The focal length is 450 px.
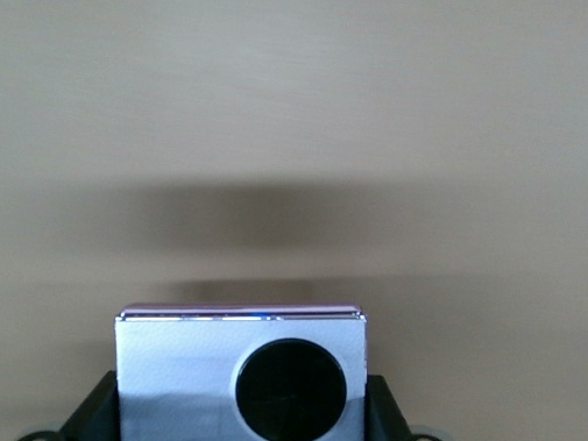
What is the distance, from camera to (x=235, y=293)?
199mm

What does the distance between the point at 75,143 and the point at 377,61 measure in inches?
5.10

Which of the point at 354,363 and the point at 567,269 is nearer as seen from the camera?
the point at 354,363

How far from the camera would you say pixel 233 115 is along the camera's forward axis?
185 mm

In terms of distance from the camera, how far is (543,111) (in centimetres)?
19.5

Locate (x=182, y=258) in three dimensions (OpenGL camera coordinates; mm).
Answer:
(-49, -17, -194)

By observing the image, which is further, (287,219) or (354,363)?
(287,219)

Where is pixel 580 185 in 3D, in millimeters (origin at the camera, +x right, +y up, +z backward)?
(125, 15, -202)

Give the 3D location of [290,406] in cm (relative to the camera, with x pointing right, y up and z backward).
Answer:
(-0.1, -5.4, -13.0)

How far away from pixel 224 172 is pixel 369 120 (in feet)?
0.213

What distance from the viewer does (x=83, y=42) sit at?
0.577ft

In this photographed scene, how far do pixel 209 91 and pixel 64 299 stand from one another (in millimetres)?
110

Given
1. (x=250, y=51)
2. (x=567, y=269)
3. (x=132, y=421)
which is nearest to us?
(x=132, y=421)

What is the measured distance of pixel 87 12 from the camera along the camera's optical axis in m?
0.174

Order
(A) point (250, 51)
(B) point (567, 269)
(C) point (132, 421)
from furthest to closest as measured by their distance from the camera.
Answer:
(B) point (567, 269) > (A) point (250, 51) > (C) point (132, 421)

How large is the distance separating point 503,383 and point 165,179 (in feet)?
0.594

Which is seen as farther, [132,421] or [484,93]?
[484,93]

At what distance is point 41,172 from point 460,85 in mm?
179

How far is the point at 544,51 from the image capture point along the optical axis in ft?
0.625

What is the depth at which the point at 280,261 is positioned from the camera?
0.198m

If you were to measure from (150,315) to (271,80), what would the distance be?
0.349 ft

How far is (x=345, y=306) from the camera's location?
13.5 cm

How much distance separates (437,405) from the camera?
215mm
